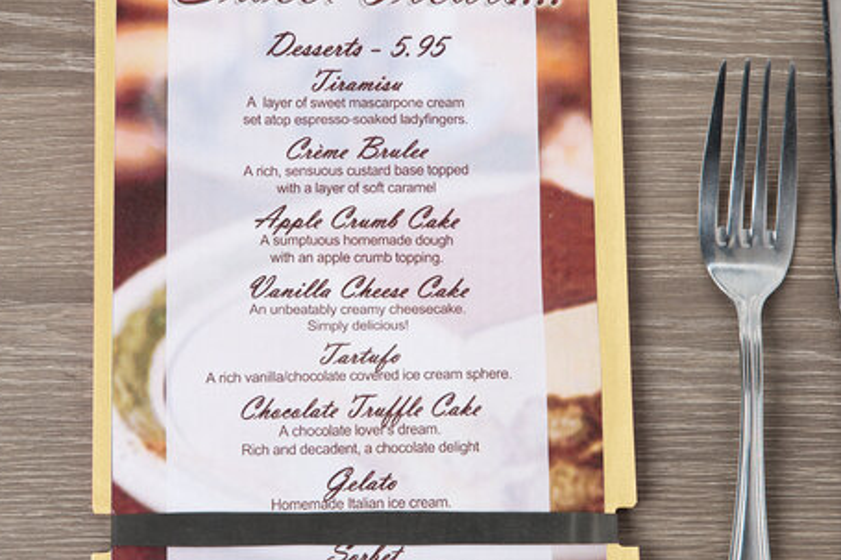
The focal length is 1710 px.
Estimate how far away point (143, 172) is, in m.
0.493
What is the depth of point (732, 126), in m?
0.502
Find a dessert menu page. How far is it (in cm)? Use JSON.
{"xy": [363, 237], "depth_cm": 49.4}
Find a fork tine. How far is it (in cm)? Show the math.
Pixel: (712, 167)
Opposite edges: (703, 246), (721, 63)
Span in the image = sqrt((721 - 703)^2 + (246 - 63)^2) = 184 px
Real span ≈ 5.3 cm
Distance = focal length * real span / span in the image = 1710 * 5.3 / 184 = 49.3 cm
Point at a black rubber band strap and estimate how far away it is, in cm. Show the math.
Pixel: (361, 529)
Opposite edges: (113, 529), (616, 529)
Span in the image = 616 - 113 = 503 px
Real span ≈ 14.3 cm
Distance = focal length * real span / span in the image = 1710 * 14.3 / 503 = 48.6 cm
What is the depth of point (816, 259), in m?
0.499
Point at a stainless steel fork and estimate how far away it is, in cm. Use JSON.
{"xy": [749, 291], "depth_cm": 49.3}
